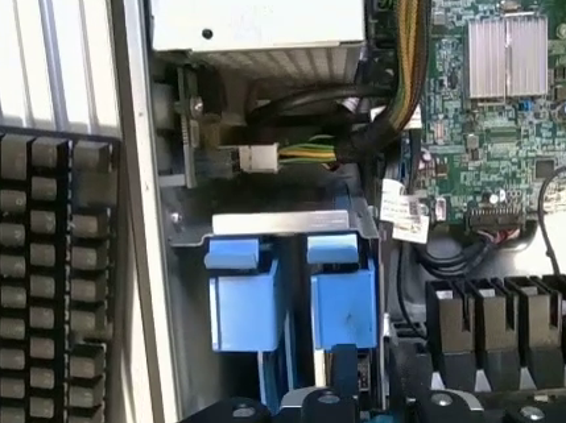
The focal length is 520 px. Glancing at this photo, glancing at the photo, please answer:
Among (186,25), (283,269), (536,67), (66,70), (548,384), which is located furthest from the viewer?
(66,70)

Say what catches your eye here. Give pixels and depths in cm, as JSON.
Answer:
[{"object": "disk", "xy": [345, 311], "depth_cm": 17.3}, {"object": "blue drive caddies", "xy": [293, 295], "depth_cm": 20.9}]

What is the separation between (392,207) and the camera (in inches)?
9.58

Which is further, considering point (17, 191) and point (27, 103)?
point (27, 103)

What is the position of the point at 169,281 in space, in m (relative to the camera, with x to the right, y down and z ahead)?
(-0.035, 0.022, 0.169)

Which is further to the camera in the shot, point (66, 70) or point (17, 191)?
point (66, 70)

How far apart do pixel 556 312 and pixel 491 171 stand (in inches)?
3.78

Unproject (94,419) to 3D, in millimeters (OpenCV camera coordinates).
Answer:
(-115, 128, 333)

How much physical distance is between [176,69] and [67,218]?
0.559 feet

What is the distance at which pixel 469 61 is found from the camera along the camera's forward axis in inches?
10.94

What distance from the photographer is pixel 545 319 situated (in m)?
0.230

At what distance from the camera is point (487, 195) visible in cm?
29.7

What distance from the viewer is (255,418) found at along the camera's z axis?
0.328 feet

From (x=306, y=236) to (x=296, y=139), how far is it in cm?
7.4

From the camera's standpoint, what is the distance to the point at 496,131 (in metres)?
0.290

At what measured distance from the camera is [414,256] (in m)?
0.308

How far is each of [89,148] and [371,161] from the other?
16.2 centimetres

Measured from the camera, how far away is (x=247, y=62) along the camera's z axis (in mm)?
180
